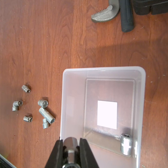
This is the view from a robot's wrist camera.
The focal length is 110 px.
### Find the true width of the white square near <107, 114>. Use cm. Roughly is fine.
about 4 centimeters

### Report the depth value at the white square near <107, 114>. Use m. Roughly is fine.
about 0.20 meters

